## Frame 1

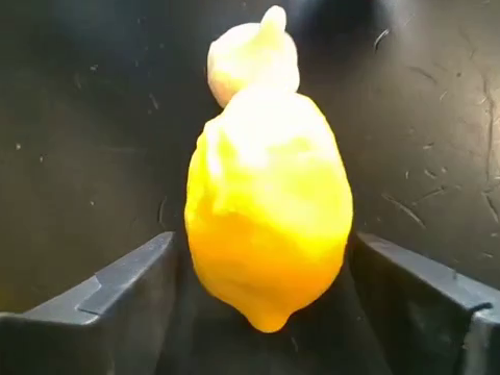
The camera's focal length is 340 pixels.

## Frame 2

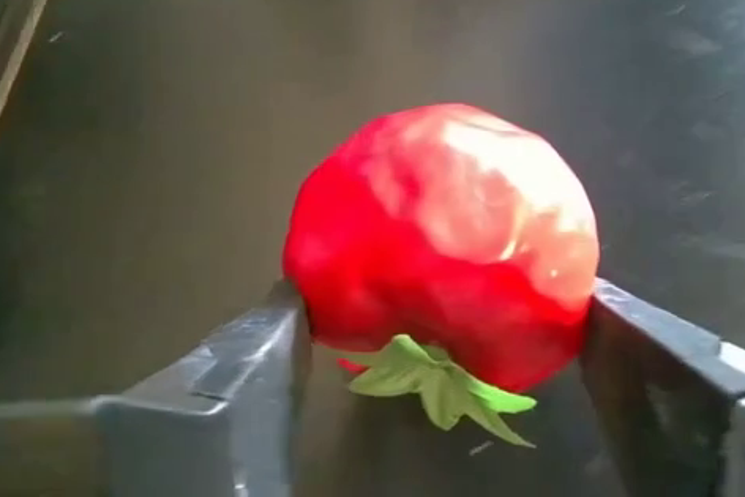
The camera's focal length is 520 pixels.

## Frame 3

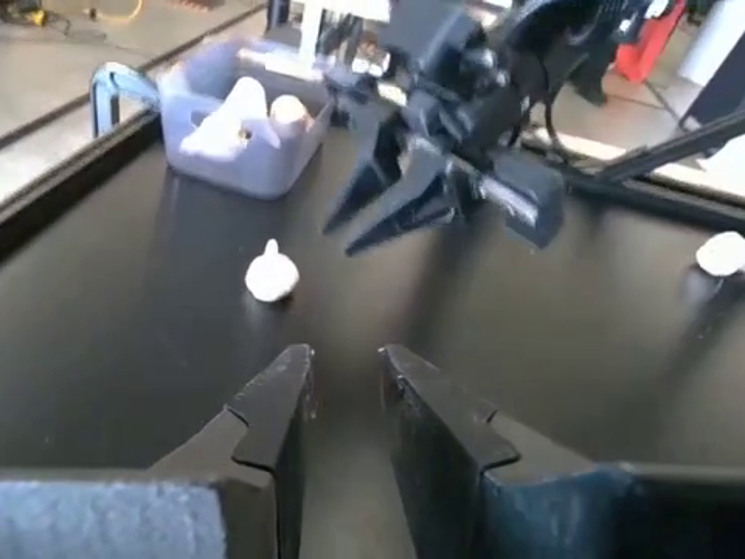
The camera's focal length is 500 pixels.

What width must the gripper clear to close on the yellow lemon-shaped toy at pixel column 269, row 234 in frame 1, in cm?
Around 4.5 cm, I'd say.
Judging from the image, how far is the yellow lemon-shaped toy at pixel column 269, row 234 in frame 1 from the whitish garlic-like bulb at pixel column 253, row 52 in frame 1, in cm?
I get 7.0 cm.
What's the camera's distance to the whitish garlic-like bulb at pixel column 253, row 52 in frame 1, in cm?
The whitish garlic-like bulb at pixel column 253, row 52 in frame 1 sits about 11.9 cm away.
